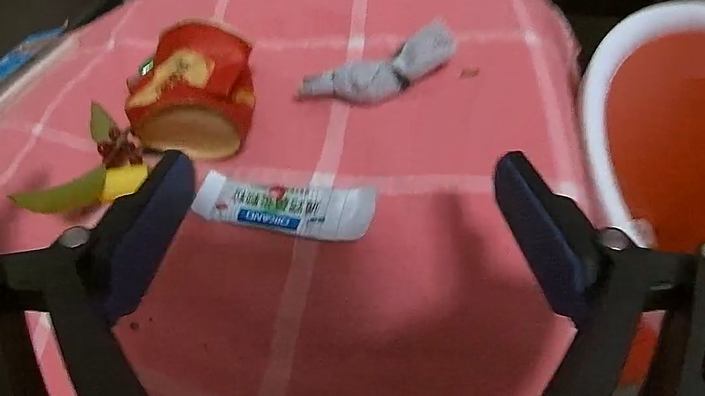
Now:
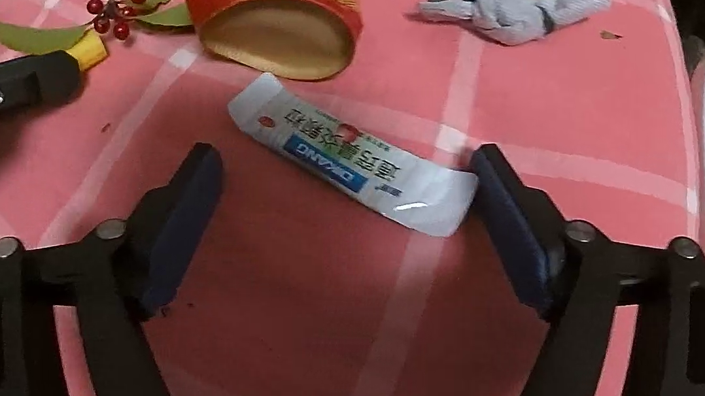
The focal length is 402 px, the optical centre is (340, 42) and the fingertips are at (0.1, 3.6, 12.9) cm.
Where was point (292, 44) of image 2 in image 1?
[200, 134]
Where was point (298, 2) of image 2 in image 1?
[199, 106]
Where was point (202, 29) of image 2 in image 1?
[138, 132]
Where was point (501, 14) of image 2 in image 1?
[354, 82]
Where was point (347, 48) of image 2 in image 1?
[239, 132]
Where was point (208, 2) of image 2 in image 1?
[139, 113]
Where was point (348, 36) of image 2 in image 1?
[238, 124]
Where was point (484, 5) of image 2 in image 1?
[342, 78]
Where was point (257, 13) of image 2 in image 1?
[172, 116]
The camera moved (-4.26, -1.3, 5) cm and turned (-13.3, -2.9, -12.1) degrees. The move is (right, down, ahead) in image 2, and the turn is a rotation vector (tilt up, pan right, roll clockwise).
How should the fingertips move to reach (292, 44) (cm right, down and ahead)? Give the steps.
Same point in image 1: (200, 134)
Lens distortion: too large to triangulate
Estimated depth ≈ 12.9 cm
Right of the camera = (x - centre x) × depth / focal length = (292 - 340) × 12.9 / 402 = -1.5 cm
Down from the camera = (y - centre y) × depth / focal length = (44 - 42) × 12.9 / 402 = 0.1 cm
From the fingertips = (right, down, depth) - fingertips = (-1.5, 0.1, 12.9) - (0.1, 3.6, 12.9) = (-1.6, -3.5, 0.0) cm
Would the fingertips close on that exact spot? no
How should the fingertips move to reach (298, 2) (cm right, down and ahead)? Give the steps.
Same point in image 1: (199, 106)
Lens distortion: too large to triangulate
Estimated depth ≈ 11.5 cm
Right of the camera = (x - centre x) × depth / focal length = (298 - 340) × 11.5 / 402 = -1.2 cm
Down from the camera = (y - centre y) × depth / focal length = (2 - 42) × 11.5 / 402 = -1.1 cm
From the fingertips = (right, down, depth) - fingertips = (-1.2, -1.1, 11.5) - (0.1, 3.6, 12.9) = (-1.3, -4.7, -1.4) cm
Would the fingertips close on that exact spot? no
